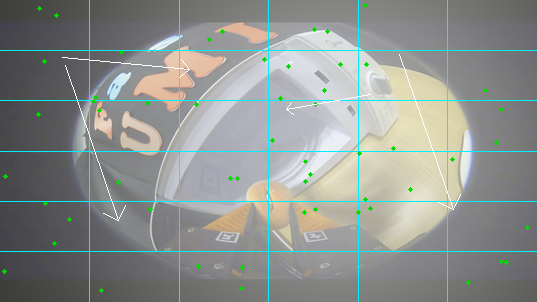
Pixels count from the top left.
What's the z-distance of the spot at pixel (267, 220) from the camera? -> 12.0 cm
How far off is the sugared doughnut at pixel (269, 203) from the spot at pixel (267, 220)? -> 2.2 cm
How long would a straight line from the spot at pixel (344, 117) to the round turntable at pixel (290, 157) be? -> 15.5 cm
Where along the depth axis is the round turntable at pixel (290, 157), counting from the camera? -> 29.1 cm
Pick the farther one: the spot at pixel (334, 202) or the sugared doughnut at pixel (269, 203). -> The spot at pixel (334, 202)
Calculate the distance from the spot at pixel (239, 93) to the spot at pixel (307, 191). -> 23.1 cm
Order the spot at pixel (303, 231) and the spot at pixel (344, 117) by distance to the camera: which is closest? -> The spot at pixel (303, 231)
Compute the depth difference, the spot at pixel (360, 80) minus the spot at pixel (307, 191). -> -15.3 cm
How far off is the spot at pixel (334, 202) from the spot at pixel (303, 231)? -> 15.0 cm
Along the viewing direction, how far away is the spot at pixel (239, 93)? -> 12.1 cm
